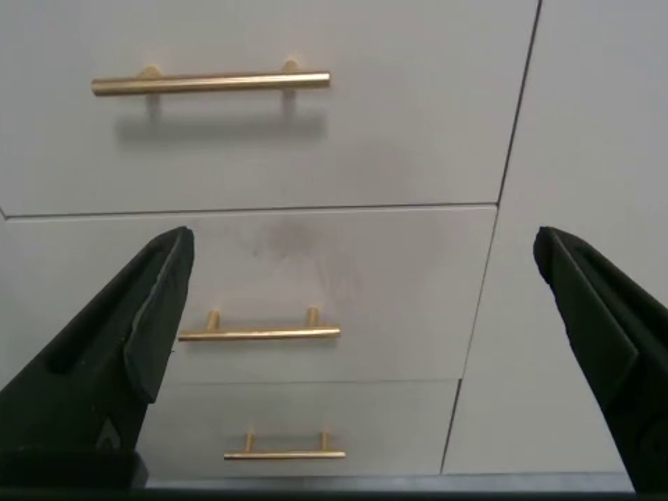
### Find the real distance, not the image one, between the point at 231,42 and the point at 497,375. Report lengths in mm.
Estimated: 451 mm.

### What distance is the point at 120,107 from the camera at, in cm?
I'd say 31 cm.

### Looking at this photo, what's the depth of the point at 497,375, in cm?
About 53 cm from the camera.

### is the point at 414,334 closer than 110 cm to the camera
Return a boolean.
True

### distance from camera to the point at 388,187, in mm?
359 mm from the camera.

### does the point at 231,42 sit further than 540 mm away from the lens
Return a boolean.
False

